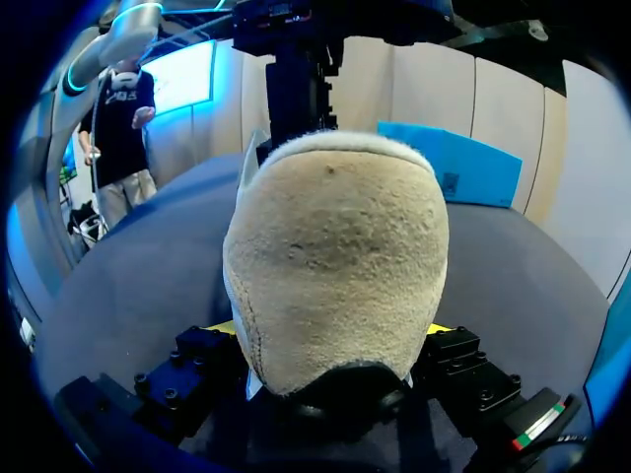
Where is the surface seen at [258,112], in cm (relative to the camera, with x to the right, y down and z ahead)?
(-60.9, -112.5, 147.1)

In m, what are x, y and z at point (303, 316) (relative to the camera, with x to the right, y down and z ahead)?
(-0.007, 0.019, 0.050)

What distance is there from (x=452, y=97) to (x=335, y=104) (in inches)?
43.68

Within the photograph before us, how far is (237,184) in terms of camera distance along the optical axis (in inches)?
15.69

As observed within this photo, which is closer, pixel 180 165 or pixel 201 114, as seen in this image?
pixel 201 114

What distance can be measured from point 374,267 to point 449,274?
7.01 inches

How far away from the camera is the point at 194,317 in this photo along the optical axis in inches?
5.07

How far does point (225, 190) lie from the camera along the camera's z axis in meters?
0.370

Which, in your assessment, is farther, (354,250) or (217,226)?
(217,226)

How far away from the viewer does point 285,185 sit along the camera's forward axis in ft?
0.162

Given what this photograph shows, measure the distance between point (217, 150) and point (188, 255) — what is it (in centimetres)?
192.4

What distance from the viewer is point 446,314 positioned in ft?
0.469

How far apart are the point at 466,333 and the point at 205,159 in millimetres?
2169

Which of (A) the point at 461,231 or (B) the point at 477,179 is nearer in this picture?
(A) the point at 461,231

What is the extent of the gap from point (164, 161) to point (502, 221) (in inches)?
93.83

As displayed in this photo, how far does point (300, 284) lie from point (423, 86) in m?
2.091

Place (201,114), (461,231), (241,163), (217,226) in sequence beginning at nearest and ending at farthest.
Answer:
(217,226) → (461,231) → (241,163) → (201,114)

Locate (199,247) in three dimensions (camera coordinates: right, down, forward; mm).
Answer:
(-149, 6, 206)

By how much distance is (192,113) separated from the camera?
1334 mm

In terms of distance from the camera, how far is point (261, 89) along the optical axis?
1.348 m

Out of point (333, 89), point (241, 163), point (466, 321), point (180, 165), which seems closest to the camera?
point (466, 321)

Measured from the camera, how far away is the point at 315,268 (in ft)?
0.163

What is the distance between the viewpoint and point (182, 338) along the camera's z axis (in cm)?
6.3
